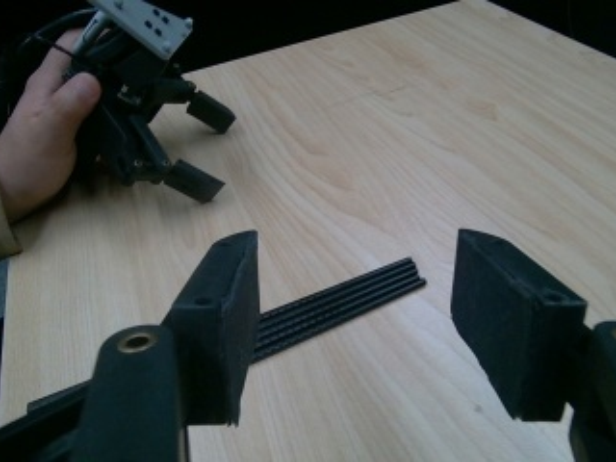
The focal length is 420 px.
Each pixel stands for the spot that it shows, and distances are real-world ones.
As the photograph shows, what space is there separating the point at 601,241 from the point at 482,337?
0.246 meters

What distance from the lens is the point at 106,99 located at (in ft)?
0.954

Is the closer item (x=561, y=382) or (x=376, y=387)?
(x=561, y=382)

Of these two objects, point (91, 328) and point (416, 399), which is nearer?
point (416, 399)

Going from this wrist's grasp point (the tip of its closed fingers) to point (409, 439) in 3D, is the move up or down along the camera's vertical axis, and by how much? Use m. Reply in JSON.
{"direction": "down", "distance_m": 0.095}

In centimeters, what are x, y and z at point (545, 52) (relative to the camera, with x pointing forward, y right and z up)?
(45.5, 26.5, 19.8)

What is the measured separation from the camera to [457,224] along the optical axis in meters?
0.297

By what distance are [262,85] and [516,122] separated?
25.8 cm

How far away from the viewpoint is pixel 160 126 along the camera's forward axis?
0.413m

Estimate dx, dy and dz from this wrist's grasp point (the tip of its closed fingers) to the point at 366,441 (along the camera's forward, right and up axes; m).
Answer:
(0.094, 0.017, -0.096)

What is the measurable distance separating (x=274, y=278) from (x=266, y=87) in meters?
0.251

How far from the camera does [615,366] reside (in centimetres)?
5.9

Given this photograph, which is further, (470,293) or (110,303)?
(110,303)

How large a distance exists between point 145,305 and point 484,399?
20.9 cm

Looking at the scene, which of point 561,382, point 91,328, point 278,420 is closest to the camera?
point 561,382

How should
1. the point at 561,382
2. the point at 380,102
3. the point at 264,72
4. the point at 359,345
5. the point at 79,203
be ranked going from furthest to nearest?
the point at 264,72
the point at 380,102
the point at 79,203
the point at 359,345
the point at 561,382

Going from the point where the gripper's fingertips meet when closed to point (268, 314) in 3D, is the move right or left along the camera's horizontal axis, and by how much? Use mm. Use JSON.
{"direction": "left", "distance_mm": 36}

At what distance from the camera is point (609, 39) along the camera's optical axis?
1319 mm

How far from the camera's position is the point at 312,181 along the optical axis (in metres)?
0.340

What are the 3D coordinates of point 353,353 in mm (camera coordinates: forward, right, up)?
(238, 26, -70)

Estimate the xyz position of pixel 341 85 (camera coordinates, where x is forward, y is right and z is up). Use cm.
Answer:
(43.8, 3.6, 15.2)

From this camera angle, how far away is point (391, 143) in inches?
14.40

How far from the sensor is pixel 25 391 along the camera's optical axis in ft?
0.782

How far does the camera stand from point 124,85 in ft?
0.946

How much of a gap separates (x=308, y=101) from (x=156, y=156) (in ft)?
0.609

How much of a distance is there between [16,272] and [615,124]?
1.634 feet

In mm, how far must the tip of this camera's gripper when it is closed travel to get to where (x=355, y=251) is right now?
177
